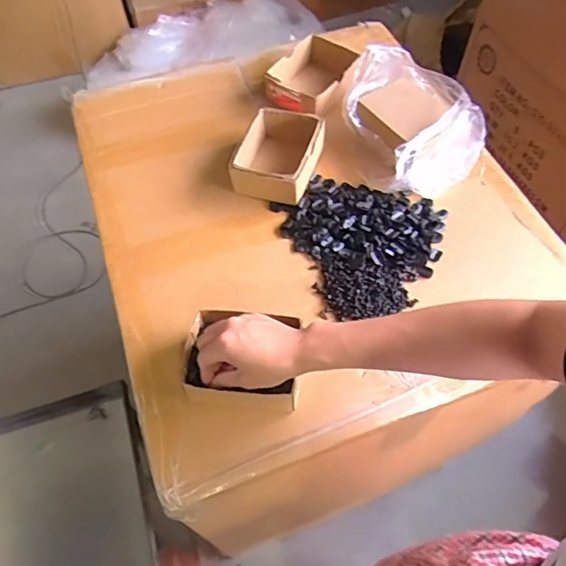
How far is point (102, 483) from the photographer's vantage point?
1.57m

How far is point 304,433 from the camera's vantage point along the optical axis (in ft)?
1.81

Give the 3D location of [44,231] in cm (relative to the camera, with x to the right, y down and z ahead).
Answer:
(-84.0, -18.1, 176.9)

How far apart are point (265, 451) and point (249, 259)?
26.1 centimetres

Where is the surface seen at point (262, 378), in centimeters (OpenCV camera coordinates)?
(-2.0, 9.5, 49.8)

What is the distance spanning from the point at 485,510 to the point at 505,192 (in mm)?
943

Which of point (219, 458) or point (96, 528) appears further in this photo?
point (96, 528)

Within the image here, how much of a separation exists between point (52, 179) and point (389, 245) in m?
1.61

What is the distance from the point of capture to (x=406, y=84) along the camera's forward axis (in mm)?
782

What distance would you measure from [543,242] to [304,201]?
0.34 m

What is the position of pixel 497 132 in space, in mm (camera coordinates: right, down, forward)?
(701, -493, 1642)

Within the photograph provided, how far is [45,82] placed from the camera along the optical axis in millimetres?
2043

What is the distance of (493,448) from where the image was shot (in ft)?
4.43

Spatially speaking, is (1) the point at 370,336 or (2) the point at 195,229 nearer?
(1) the point at 370,336

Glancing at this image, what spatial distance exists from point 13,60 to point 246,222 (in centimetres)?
181.9

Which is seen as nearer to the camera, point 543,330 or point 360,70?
point 543,330

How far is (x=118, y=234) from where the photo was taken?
0.70 metres

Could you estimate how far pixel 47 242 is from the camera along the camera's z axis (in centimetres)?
174.4

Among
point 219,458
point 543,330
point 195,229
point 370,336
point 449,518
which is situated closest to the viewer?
point 543,330

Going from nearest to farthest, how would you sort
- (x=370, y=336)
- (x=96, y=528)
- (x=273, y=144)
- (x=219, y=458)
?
1. (x=370, y=336)
2. (x=219, y=458)
3. (x=273, y=144)
4. (x=96, y=528)

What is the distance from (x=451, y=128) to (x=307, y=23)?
1776 millimetres

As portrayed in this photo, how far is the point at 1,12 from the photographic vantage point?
1820mm

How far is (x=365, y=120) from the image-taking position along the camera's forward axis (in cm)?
75.5
